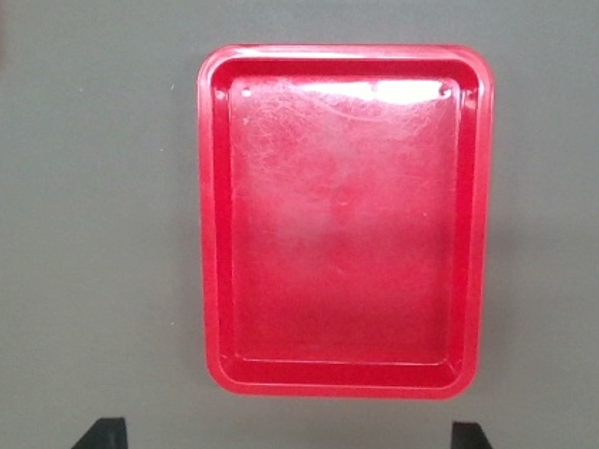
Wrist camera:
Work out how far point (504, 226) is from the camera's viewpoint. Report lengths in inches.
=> 20.6 inches, roughly.
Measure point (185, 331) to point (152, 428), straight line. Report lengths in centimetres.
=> Around 11.8 centimetres.
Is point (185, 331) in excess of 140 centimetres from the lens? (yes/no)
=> No
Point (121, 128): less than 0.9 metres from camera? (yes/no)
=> Yes
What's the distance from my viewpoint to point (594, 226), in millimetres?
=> Estimated at 515 millimetres.
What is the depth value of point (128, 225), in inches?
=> Around 22.1 inches.
